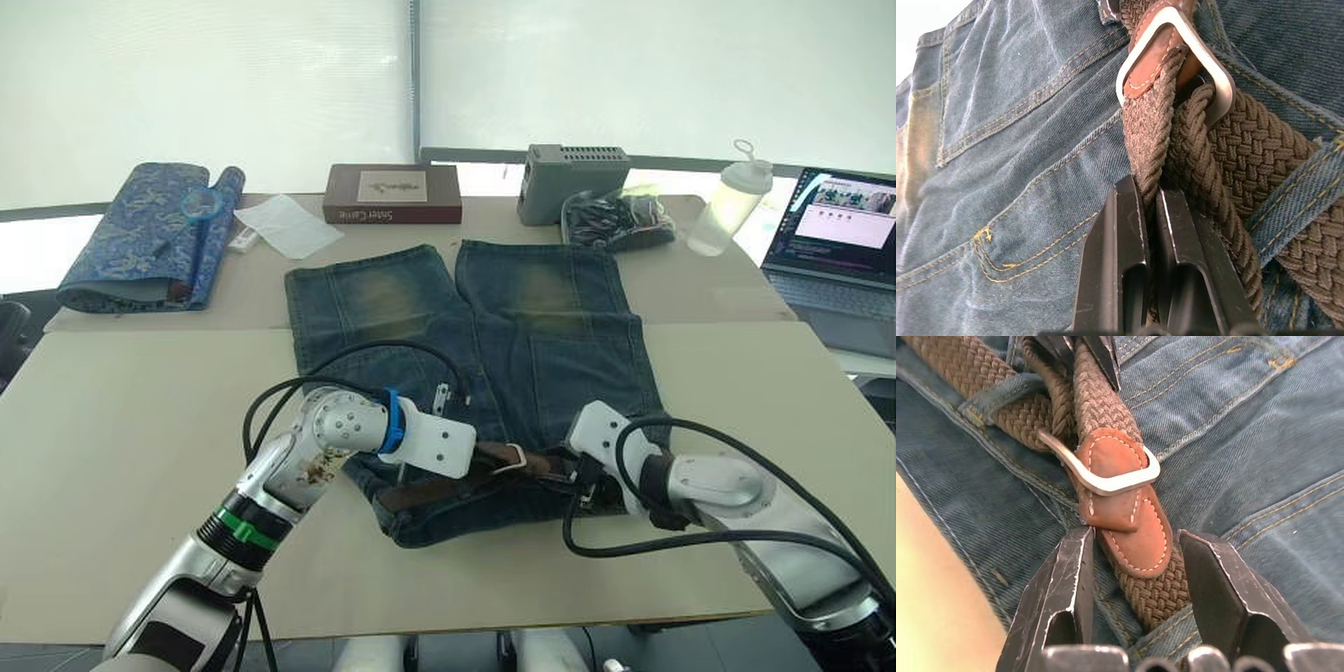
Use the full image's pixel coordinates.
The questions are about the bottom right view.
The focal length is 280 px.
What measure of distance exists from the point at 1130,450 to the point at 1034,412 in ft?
0.177

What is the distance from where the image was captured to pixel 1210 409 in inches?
5.85

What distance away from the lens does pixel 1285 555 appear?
126 mm

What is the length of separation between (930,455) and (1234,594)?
0.472ft

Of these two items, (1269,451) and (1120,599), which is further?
(1269,451)

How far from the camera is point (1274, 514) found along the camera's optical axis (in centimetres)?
13.5

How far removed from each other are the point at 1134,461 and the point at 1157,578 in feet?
0.152

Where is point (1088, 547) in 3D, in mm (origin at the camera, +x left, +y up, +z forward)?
(9, -13, 79)

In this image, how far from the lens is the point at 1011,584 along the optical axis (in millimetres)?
114

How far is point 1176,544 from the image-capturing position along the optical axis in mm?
116

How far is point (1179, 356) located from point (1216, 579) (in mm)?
144

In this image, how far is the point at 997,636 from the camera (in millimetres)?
107

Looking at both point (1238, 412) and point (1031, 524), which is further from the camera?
point (1238, 412)

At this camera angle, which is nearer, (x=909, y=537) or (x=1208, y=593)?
(x=1208, y=593)

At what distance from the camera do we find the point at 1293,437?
15.4cm

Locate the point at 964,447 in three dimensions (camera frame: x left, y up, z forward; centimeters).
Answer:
(7.8, 2.8, 13.6)

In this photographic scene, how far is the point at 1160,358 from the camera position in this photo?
162mm
